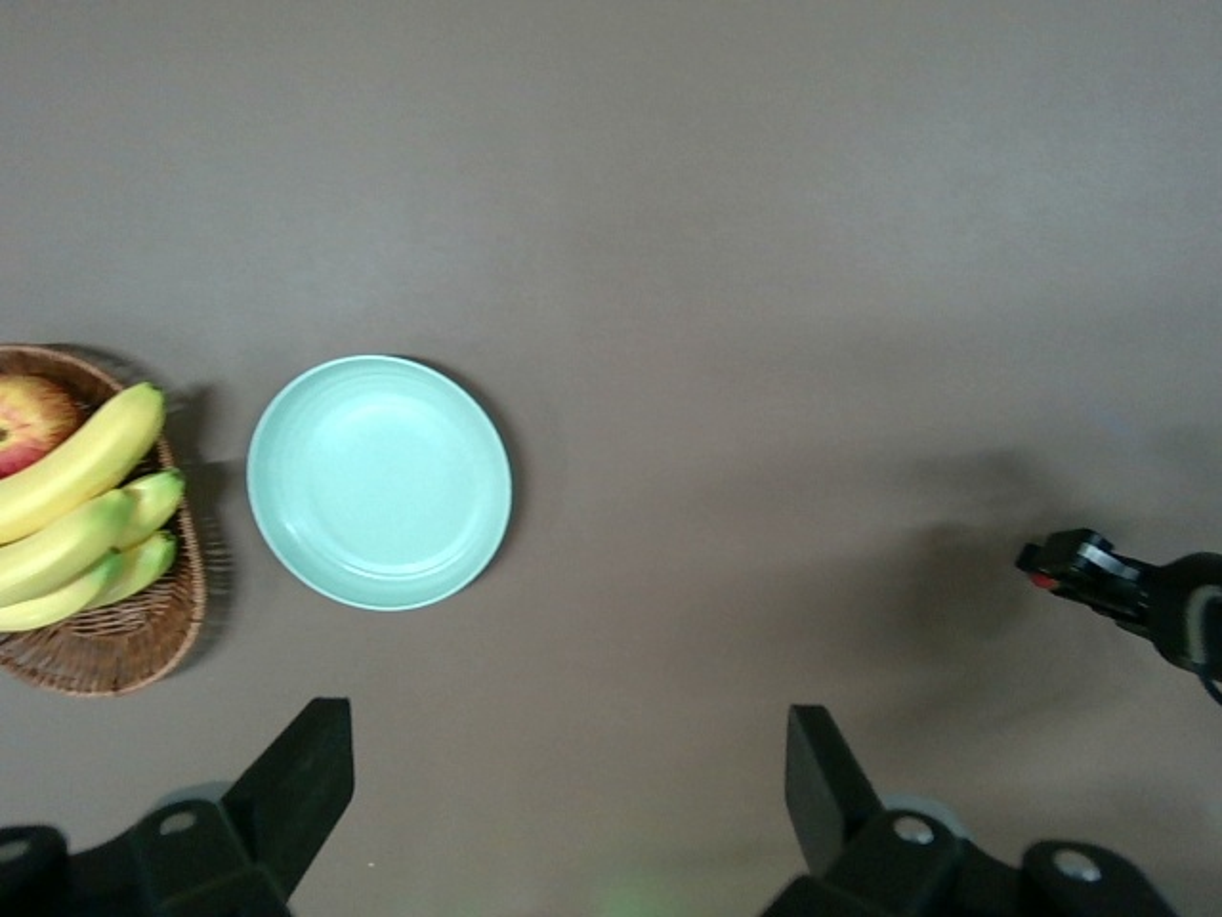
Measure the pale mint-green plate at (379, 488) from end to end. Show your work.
True size ≈ 19.9 cm
Opposite edges: (285, 388), (474, 577)
Apparent size = √((474 - 285)² + (577 - 388)²) = 267 px
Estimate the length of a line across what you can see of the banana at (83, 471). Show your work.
True size ≈ 4.1 cm
Opposite edges: (63, 443), (100, 494)
Apparent size = √((100 - 63)² + (494 - 443)²) = 63 px
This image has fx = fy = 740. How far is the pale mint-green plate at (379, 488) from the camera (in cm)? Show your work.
Distance from the camera = focal length × true size / apparent size = 740 × 19.9 / 267 = 55.2 cm
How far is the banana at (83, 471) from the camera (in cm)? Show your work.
Distance from the camera = focal length × true size / apparent size = 740 × 4.1 / 63 = 48.2 cm
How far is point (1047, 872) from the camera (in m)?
0.095
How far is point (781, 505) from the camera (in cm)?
58.9
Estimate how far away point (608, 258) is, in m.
0.547
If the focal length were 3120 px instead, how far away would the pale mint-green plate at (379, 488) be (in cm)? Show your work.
Distance from the camera = focal length × true size / apparent size = 3120 × 19.9 / 267 = 232.5 cm
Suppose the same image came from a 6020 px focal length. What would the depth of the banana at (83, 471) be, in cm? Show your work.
Distance from the camera = focal length × true size / apparent size = 6020 × 4.1 / 63 = 391.8 cm
